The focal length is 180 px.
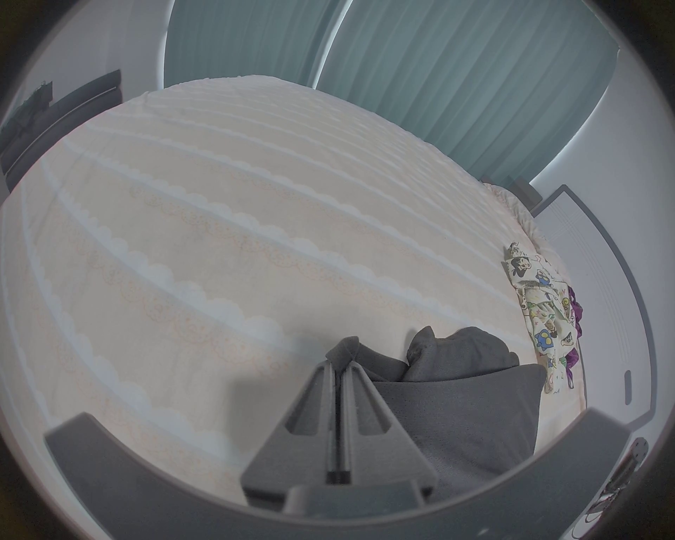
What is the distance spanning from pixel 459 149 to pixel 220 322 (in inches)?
64.00

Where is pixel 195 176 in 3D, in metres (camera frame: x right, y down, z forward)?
(-0.152, -0.101, 0.153)

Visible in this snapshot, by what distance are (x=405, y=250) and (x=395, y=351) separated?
117 mm

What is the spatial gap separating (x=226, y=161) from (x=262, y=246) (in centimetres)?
13.9

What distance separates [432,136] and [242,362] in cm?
153.8

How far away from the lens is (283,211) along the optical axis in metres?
0.169

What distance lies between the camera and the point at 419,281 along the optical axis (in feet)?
0.611

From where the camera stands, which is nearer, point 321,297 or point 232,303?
point 232,303

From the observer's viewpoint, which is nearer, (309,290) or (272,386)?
(272,386)

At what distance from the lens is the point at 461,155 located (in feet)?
3.451

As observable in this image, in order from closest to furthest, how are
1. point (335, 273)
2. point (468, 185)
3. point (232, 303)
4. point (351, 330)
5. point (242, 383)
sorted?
point (242, 383) → point (232, 303) → point (351, 330) → point (335, 273) → point (468, 185)

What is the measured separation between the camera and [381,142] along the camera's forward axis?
0.429 m

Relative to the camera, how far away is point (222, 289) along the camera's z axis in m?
0.113

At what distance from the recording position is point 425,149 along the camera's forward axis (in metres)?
0.643

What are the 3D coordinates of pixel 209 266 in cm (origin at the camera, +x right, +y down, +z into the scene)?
(-9.3, -0.3, 11.6)

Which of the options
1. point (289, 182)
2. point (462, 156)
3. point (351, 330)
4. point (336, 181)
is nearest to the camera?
point (351, 330)

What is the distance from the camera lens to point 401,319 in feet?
0.499

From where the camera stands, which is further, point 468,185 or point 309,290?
point 468,185

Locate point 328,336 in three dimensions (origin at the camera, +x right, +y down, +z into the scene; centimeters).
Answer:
(-0.6, 4.6, 12.3)

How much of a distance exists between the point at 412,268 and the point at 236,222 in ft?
0.595

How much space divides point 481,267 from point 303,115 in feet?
1.667

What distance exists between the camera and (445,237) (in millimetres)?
264

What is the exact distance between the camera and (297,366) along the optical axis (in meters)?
0.105
